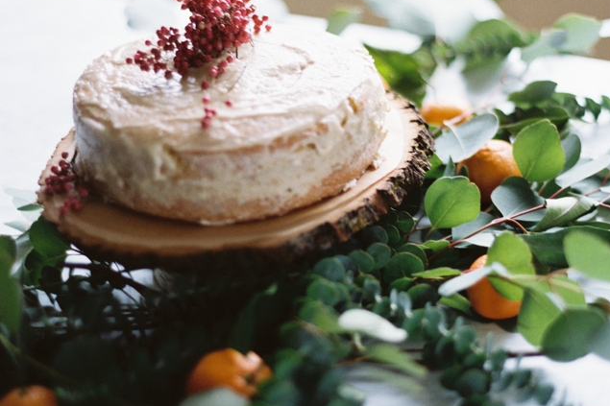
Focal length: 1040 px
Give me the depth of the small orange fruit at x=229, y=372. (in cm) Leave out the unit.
66.5
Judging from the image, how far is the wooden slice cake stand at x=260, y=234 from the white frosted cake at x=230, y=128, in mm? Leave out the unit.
78
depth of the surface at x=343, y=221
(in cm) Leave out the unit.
75.1
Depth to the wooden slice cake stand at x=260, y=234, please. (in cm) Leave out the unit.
73.1
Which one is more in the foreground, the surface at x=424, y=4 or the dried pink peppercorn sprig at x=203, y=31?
dried pink peppercorn sprig at x=203, y=31
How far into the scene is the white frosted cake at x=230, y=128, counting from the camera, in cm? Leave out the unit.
72.5
